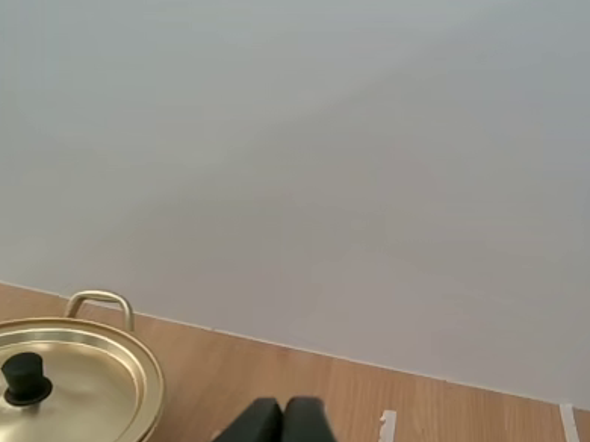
Input: How long is it, the black knob? (Unit: cm)
Output: 3.3
